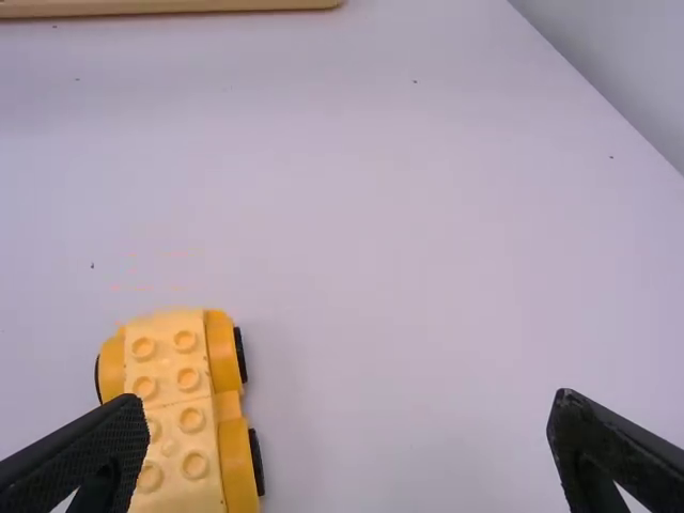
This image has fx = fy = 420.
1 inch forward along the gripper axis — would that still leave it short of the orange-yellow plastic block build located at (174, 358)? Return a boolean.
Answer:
True
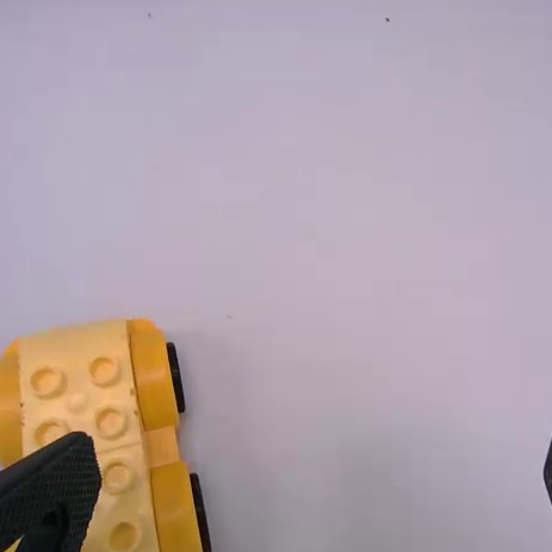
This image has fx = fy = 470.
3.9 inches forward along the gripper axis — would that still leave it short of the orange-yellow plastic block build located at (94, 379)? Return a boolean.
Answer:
False
